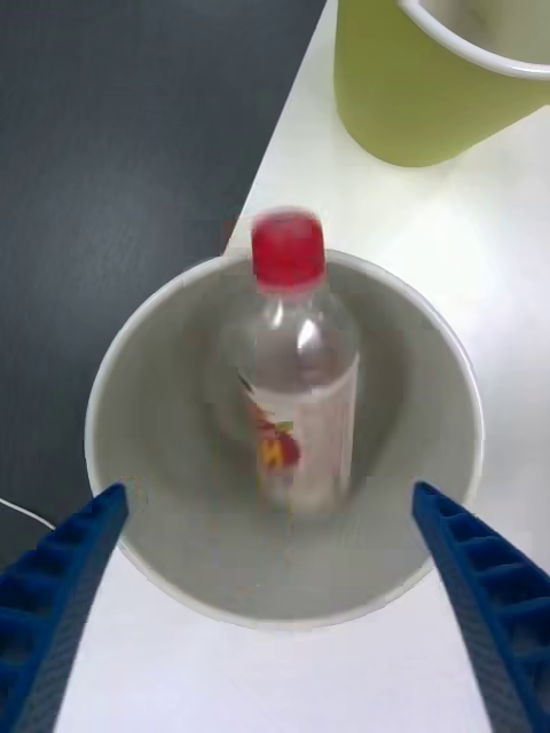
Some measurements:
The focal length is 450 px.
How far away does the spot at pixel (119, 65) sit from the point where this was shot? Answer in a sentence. In camera coordinates, the spot at pixel (119, 65) has a depth of 1.077 metres.
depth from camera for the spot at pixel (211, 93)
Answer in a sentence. Along the camera's viewing axis, the spot at pixel (211, 93) is 1.057 metres out.
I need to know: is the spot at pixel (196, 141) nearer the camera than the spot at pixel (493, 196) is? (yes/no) no
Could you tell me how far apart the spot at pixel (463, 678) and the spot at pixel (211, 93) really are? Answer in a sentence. As the crow flies, the spot at pixel (463, 678) to the spot at pixel (211, 93) is 1.202 metres.
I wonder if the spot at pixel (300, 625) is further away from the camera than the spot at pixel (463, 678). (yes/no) no
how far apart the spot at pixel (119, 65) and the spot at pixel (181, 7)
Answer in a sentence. Taking depth into account, the spot at pixel (119, 65) and the spot at pixel (181, 7) are 0.196 metres apart.
